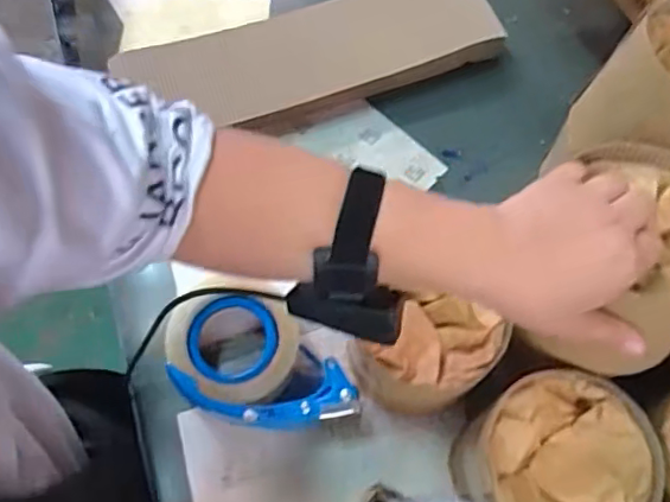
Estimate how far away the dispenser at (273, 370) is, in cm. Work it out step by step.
Opposite edges: (164, 348), (358, 392)
Physical span ≈ 16.7 cm
Span in the image = √((358 - 164)² + (392 - 348)²) = 199 px
Focal length ≈ 660 px
Distance = focal length · physical span / span in the image = 660 · 16.7 / 199 = 55.4 cm
